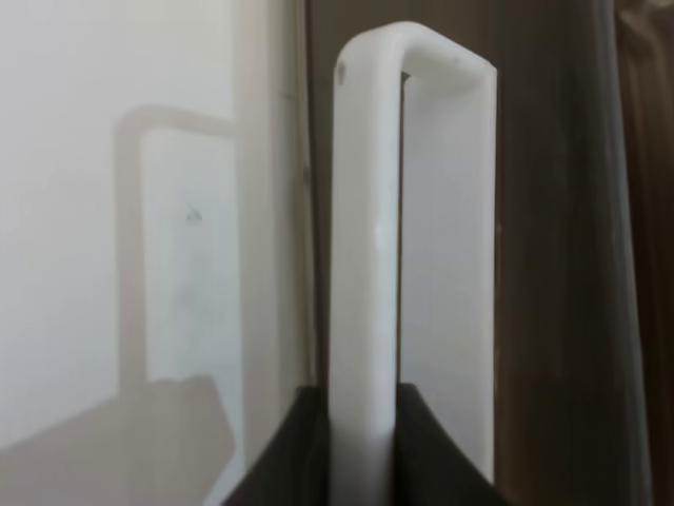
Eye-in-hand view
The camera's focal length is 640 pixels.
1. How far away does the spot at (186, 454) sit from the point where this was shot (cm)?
14.8 cm
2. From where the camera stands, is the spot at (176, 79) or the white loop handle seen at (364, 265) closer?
the white loop handle seen at (364, 265)
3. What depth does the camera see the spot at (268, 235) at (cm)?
16.7 cm
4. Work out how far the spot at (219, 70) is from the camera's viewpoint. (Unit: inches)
6.3 in
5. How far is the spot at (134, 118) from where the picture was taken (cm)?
14.3 cm
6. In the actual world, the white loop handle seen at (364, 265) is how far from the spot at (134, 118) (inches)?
2.9 in
